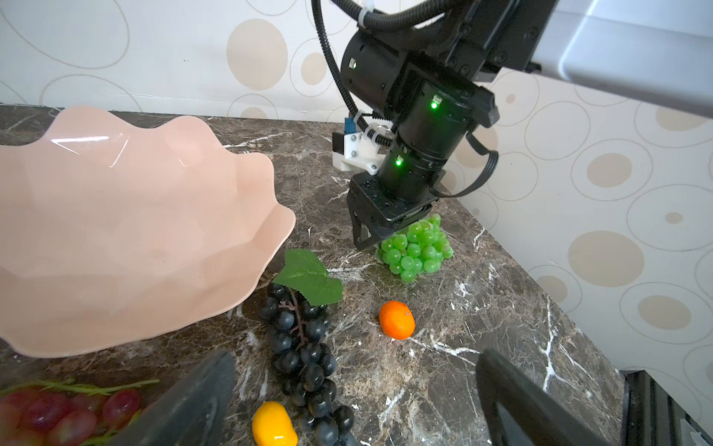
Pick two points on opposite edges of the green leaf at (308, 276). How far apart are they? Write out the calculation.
Actual size ≈ 6.9 cm
Opposite edges: (285, 262), (341, 297)
Apparent size = √((341 − 285)² + (297 − 262)²) = 66 px
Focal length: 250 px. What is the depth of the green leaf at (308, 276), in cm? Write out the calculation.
Depth = focal length × actual size ÷ apparent size = 250 × 6.9 ÷ 66 = 26.1 cm
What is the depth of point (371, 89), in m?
0.229
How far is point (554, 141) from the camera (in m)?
0.504
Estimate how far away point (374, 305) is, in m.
0.322
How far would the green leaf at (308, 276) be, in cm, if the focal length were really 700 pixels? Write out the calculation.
Depth = focal length × actual size ÷ apparent size = 700 × 6.9 ÷ 66 = 73.2 cm
